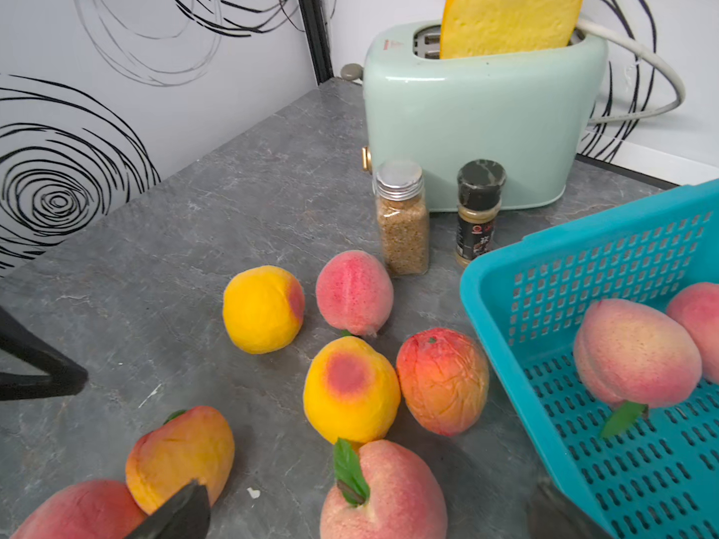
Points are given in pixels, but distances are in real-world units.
What is the Euclidean distance between point (401, 286) and point (317, 124)?

roughly 372 mm

Point (222, 464) — depth?

roughly 248 mm

Could you estimate how far point (401, 286) is from the camera?

roughly 364 mm

Estimate the camera's range to point (637, 152).

roughly 432 mm

is point (164, 151) further away than 960 mm from cam
(yes/no)

no

What's the camera's distance to point (10, 195)?

roughly 501 mm

